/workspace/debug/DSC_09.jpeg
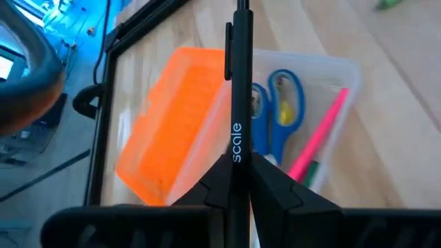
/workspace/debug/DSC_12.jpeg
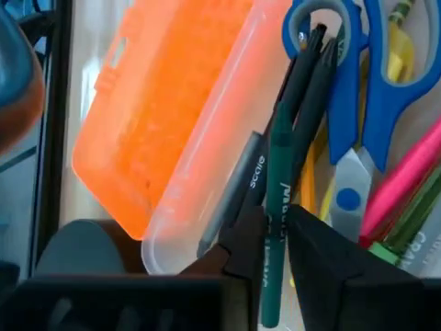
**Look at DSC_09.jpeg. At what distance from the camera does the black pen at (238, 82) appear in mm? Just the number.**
100

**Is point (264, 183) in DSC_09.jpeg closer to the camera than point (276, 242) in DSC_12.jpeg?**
yes

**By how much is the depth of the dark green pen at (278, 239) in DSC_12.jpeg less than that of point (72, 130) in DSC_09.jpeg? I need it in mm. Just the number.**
2382

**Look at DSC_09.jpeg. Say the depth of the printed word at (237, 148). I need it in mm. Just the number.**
97

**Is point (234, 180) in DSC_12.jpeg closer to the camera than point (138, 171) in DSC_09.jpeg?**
yes

